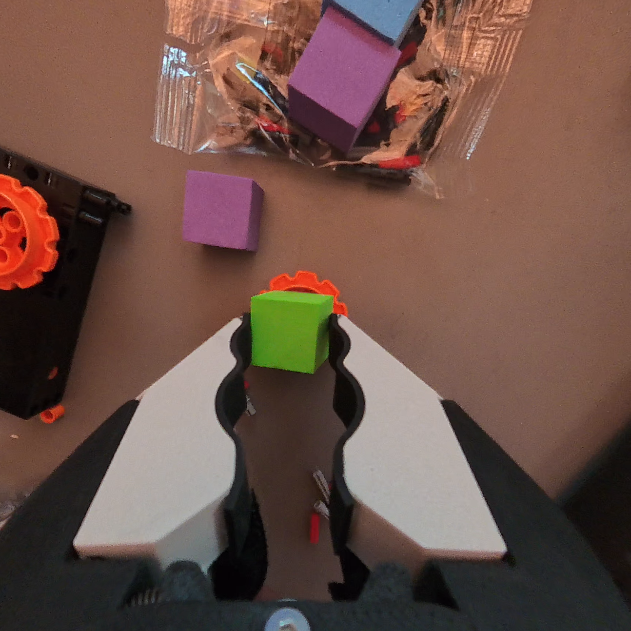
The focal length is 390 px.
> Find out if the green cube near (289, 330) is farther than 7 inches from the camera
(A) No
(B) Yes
(A)
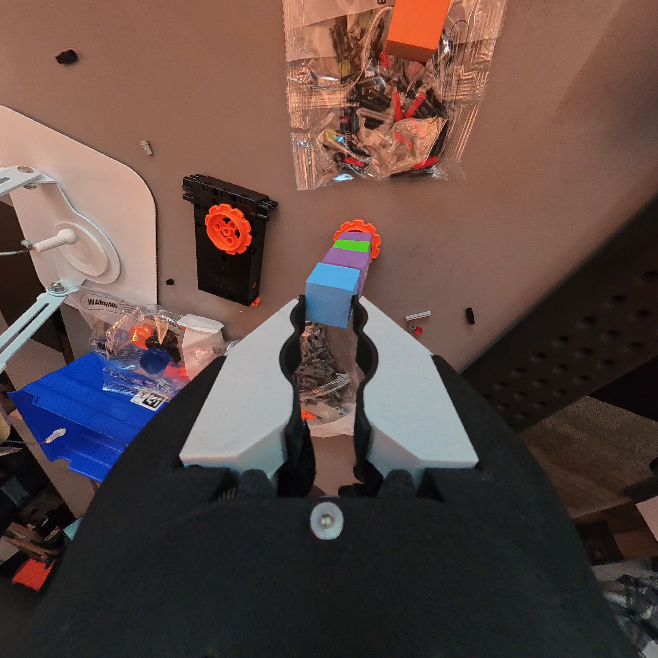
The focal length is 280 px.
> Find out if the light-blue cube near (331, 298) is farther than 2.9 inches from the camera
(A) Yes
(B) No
(A)
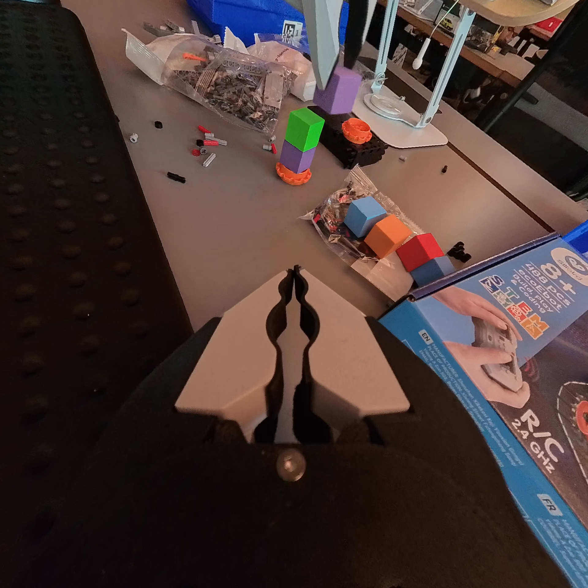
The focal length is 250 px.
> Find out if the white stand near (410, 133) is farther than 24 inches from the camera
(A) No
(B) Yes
(A)
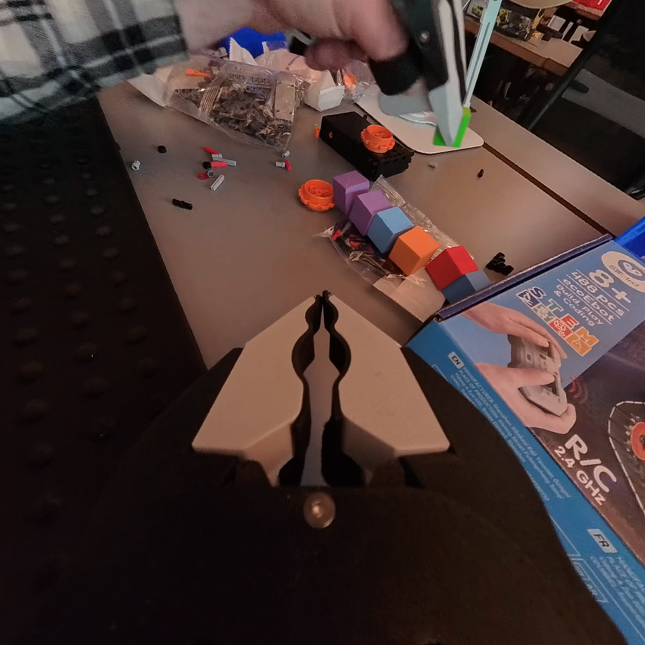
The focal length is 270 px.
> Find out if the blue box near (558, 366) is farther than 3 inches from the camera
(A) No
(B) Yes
(B)
